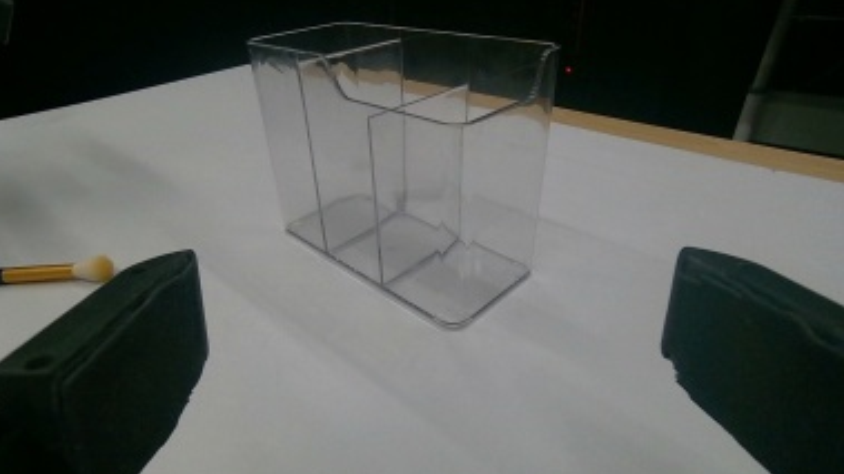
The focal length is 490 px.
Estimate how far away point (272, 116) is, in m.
0.230
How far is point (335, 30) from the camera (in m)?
0.246
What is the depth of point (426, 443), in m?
0.153
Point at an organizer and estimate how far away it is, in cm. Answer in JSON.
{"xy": [446, 208], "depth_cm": 16.8}
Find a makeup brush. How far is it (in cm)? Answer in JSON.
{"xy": [92, 270], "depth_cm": 23.4}
